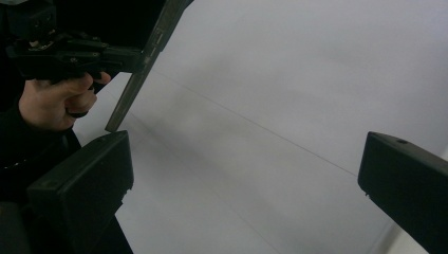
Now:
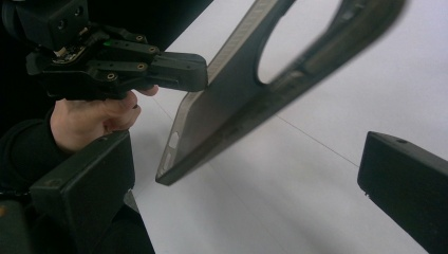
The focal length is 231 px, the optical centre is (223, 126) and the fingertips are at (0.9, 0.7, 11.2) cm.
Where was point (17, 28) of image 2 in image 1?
[4, 25]
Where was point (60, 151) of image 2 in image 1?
[28, 127]
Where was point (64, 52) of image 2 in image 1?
[37, 44]
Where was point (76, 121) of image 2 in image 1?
[43, 97]
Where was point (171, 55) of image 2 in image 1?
[117, 47]
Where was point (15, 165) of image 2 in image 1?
out of view
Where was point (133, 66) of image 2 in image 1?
[90, 54]
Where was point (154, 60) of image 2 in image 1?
[105, 50]
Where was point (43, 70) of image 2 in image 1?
[21, 54]
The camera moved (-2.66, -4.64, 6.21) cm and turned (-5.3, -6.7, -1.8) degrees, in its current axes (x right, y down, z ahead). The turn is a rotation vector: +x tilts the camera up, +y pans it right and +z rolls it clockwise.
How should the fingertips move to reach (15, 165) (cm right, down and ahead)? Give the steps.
In image 1: out of view, so can't triangulate
Depth by eye ≈ 23.2 cm
Right of the camera ≈ -21.2 cm
Down from the camera ≈ 4.0 cm
From the fingertips = (right, down, depth) - fingertips = (-21.2, 4.0, 23.2) - (0.9, 0.7, 11.2) = (-22.1, 3.3, 12.0) cm
Between the fingers? no
